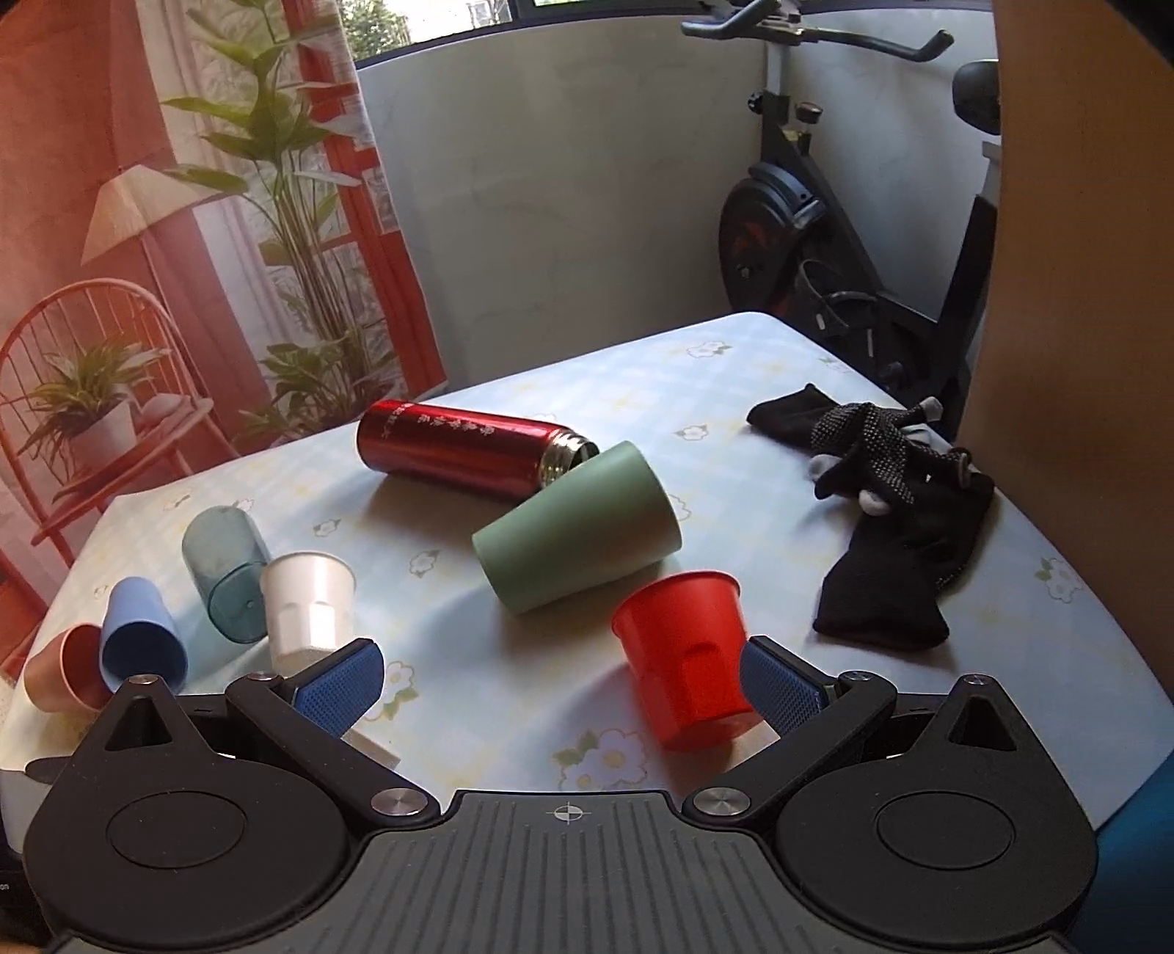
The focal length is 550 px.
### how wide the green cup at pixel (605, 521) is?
Around 6.1 centimeters across.

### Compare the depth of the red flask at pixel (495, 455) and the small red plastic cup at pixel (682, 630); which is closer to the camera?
Looks like the small red plastic cup.

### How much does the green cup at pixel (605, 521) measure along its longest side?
around 10.4 centimeters

